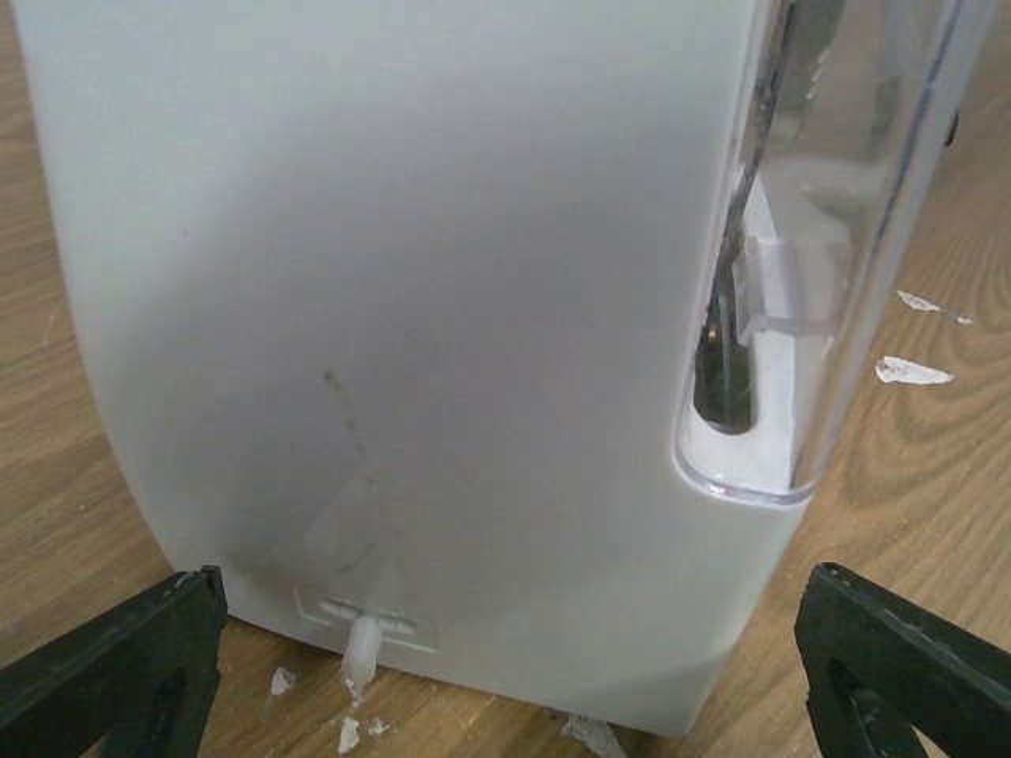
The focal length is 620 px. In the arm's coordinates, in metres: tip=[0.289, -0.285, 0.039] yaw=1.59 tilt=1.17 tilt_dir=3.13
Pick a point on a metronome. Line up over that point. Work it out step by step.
Metronome: at (413, 318)
Where the gripper would land: (508, 607)
Gap right in the picture ≈ -0.014 m
Gap up in the picture ≈ 0.010 m
Picture right, in the arm's axes = (cos(yaw), sin(yaw)) = (cos(1.59), sin(1.59)) = (-0.019, 1.000)
Picture up, in the arm's axes = (-sin(yaw), cos(yaw)) = (-1.000, -0.019)
Move = gap right · picture right + gap up · picture up = -0.014 · (-0.019, 1.000) + 0.010 · (-1.000, -0.019) = (-0.010, -0.014) m
Target = tip + move = (0.289, -0.285) + (-0.010, -0.014) = (0.279, -0.299) m
Length of the move = √((-0.010)² + (-0.014)²) = 0.017 m
Lined up before the move (within 0.02 m)? 0.017 < 0.02, so yes
